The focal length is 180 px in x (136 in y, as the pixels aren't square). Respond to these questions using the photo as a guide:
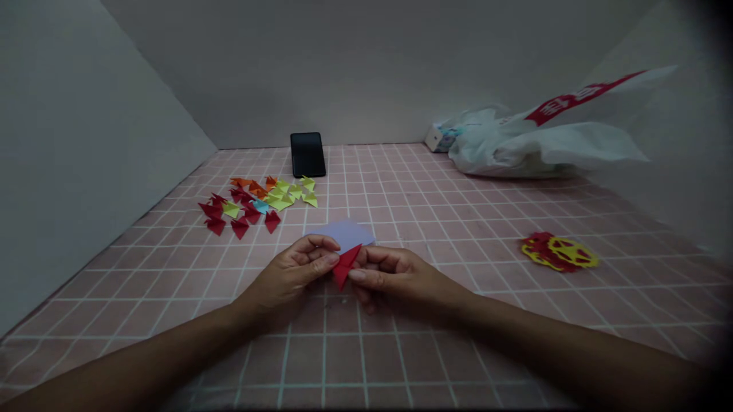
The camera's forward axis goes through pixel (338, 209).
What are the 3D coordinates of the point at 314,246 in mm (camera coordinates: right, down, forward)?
(-29, 58, 213)

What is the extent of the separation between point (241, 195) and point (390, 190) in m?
0.308

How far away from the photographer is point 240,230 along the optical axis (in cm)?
31.5

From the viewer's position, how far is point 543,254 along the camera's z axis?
0.863 ft

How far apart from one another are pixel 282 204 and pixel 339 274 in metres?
0.231

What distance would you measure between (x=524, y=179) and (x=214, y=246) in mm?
659

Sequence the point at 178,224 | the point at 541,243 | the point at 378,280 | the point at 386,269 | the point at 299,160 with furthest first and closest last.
the point at 299,160, the point at 178,224, the point at 541,243, the point at 386,269, the point at 378,280

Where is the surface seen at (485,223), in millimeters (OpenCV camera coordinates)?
(256, 33, 310)

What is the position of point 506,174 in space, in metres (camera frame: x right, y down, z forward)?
(0.353, -0.097, 0.373)

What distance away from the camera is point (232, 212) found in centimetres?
34.5

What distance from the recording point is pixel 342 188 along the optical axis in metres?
0.393

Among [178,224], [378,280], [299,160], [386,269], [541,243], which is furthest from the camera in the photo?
[299,160]

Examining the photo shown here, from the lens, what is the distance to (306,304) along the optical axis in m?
0.223

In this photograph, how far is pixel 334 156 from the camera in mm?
493

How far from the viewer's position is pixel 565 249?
0.263 metres

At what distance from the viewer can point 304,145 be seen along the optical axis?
0.442 metres

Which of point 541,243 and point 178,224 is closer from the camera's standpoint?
point 541,243

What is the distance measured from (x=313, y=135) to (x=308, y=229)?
1.101 feet

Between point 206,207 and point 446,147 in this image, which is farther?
point 446,147

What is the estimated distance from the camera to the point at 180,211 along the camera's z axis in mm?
352

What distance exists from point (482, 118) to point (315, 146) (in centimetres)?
42.2

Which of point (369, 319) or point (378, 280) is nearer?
point (378, 280)

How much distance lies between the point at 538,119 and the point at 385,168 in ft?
1.032
